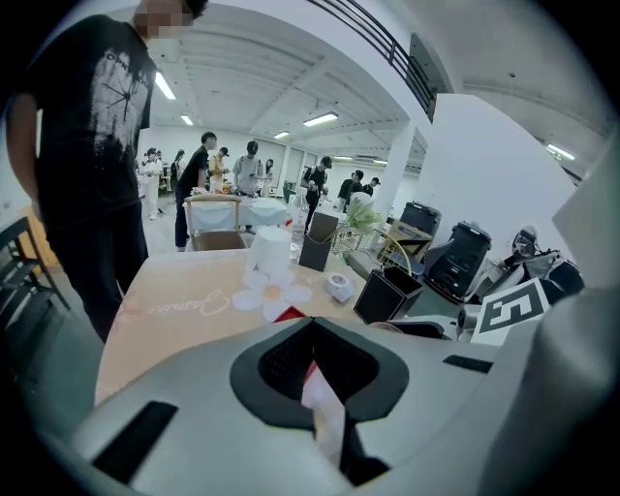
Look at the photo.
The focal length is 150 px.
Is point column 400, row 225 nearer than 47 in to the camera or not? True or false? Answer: false
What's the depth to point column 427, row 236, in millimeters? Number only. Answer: 1678
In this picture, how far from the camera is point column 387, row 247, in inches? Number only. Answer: 68.7
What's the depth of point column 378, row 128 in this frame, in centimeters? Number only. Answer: 249.8
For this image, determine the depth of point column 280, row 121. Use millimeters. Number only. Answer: 3330
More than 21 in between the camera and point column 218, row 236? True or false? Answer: true
